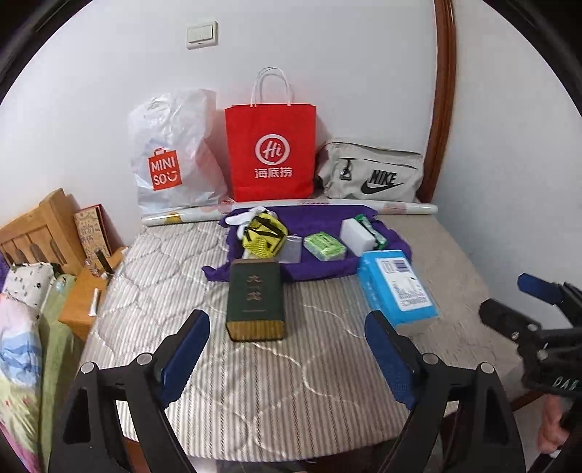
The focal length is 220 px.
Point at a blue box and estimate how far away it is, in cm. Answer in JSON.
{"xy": [393, 289], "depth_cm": 32.1}
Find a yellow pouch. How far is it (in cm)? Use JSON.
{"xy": [265, 234], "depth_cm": 43.5}
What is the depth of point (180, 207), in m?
0.53
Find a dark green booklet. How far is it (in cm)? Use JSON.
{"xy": [255, 317], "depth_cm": 28.0}
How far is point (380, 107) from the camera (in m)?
0.58
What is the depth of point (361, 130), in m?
0.63
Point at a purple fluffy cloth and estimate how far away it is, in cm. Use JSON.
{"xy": [304, 221], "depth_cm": 55.1}
